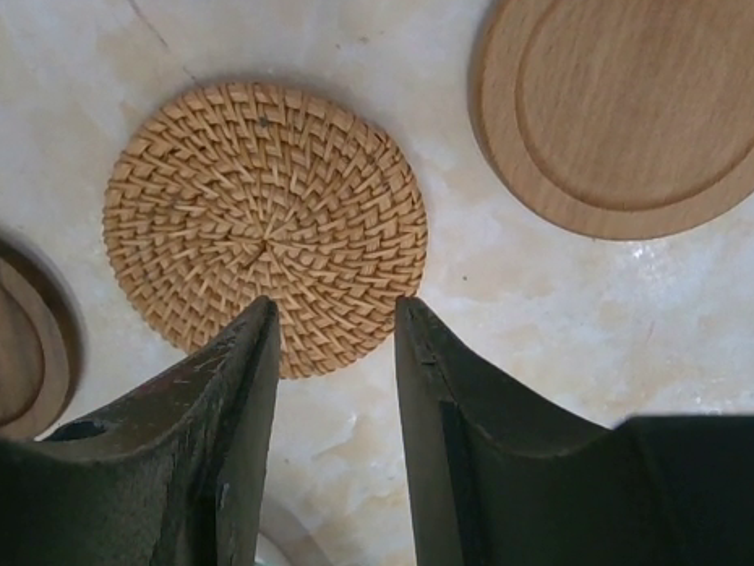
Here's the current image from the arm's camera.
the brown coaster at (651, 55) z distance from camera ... 7 inches
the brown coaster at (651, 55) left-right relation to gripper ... right
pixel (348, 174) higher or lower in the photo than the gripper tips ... higher
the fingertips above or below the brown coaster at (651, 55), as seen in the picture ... below
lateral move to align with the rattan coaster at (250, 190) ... left: 1 inch
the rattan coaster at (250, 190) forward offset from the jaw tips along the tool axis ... 2 inches
